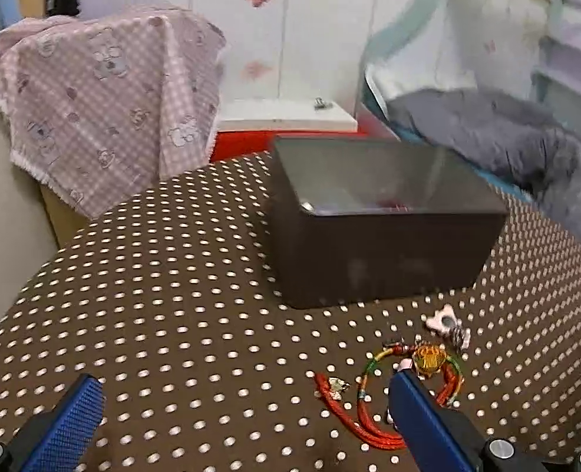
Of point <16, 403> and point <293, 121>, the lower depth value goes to point <16, 403>.
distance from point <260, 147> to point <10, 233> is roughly 91.5 cm
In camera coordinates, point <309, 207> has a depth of 17.3 cm.
